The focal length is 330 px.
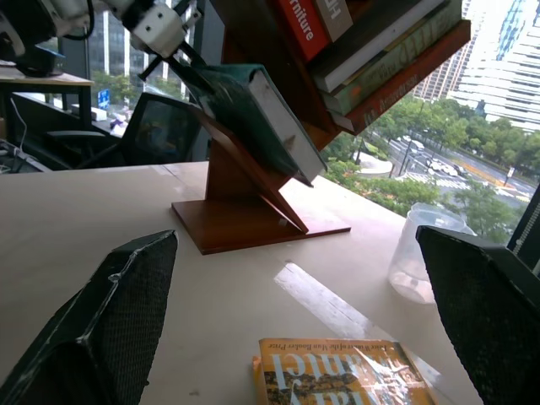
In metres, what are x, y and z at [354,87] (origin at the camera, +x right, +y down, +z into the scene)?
(0.095, -0.123, 0.356)

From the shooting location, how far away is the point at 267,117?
1.141 feet

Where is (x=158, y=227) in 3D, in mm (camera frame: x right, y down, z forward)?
(-153, 36, 474)

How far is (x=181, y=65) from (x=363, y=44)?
214 mm

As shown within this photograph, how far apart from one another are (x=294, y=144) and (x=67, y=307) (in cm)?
33.6

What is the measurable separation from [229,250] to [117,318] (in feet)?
1.26

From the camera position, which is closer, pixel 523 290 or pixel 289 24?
pixel 523 290

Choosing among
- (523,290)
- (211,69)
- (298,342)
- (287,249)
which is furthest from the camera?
(287,249)

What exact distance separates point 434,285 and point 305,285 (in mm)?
319

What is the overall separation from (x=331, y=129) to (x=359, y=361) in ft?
0.85

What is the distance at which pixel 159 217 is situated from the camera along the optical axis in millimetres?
500

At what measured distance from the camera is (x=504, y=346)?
0.07 meters

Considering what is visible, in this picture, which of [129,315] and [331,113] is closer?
[129,315]

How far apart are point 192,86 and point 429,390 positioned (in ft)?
1.36

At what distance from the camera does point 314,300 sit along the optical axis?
38.0cm

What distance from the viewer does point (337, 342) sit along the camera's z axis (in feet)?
0.96

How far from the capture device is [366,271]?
0.45 metres

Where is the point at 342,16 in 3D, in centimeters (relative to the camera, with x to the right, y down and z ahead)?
(7.6, -18.4, 32.7)

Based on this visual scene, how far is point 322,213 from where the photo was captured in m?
0.61

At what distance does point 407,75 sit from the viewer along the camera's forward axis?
35.8 cm

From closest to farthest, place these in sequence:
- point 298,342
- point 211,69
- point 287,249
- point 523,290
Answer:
point 523,290
point 298,342
point 211,69
point 287,249

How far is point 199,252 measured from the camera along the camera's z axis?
43.3 centimetres

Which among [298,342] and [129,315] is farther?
[298,342]
